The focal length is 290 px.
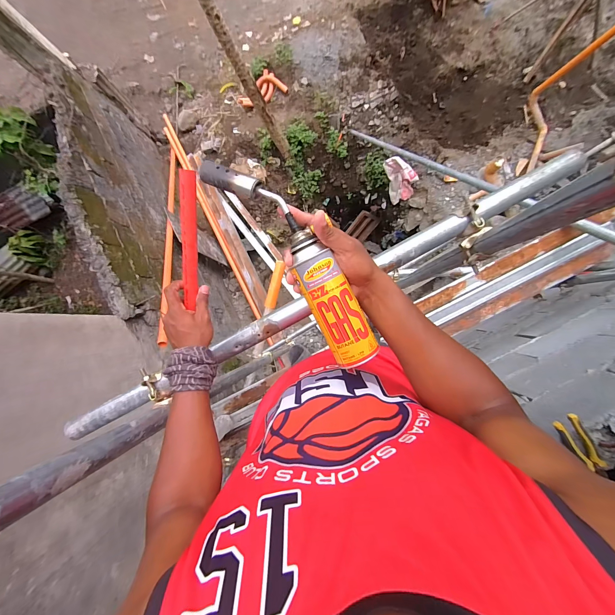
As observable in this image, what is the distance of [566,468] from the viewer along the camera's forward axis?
0.229 m

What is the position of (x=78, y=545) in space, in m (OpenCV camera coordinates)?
(-0.746, 0.776, 0.934)

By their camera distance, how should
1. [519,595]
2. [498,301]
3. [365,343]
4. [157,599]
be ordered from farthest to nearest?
[498,301] → [365,343] → [157,599] → [519,595]

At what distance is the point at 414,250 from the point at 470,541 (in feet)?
1.676

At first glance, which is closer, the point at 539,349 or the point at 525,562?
the point at 525,562

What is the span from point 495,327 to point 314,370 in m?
1.735

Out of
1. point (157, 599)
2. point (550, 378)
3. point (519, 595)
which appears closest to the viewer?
point (519, 595)

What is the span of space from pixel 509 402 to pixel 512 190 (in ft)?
1.474

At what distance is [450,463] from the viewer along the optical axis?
0.225 m

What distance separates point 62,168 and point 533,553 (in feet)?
8.089

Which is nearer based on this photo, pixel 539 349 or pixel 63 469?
pixel 63 469

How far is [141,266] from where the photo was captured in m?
1.997

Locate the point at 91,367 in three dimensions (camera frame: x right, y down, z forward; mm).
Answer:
(-990, 275, 1314)

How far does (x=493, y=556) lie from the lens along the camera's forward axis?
0.161 metres

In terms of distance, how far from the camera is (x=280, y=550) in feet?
0.620

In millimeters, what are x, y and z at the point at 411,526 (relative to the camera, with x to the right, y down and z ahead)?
(67, 141, 185)

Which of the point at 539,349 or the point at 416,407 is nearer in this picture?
the point at 416,407

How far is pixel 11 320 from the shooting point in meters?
1.042

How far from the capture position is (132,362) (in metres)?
1.590

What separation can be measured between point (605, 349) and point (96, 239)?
2447mm

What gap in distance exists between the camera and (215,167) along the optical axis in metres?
0.409

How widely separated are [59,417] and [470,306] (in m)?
1.859

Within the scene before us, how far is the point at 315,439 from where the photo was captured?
293 mm
